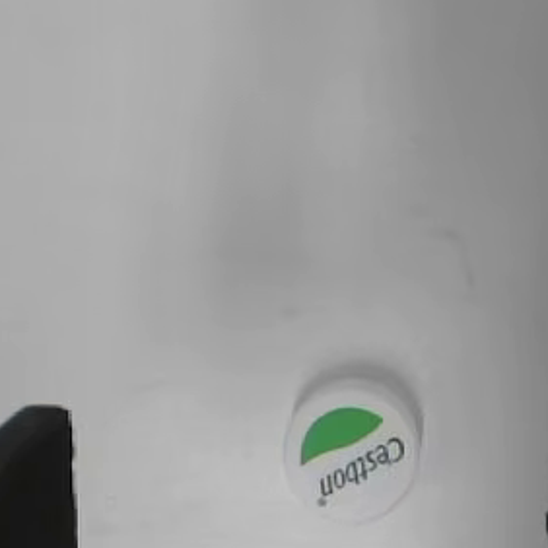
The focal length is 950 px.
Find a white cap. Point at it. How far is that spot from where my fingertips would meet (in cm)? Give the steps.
Where the fingertips would meet: at (315, 471), depth ~ 12.1 cm
White cap: at (352, 442), depth ~ 20.0 cm
Ahead = object depth - fingertip depth = 20.0 - 12.1 = 7.9 cm
Right of the fingertips ~ 0.7 cm
Down from the fingertips ~ 1.0 cm
Total distance = sqrt(ahead**2 + right**2 + down**2) = sqrt(7.9**2 + 0.7**2 + 1.0**2) = 8.0 cm
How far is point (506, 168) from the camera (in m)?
0.211
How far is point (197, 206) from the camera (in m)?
0.217
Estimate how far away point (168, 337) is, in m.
0.219
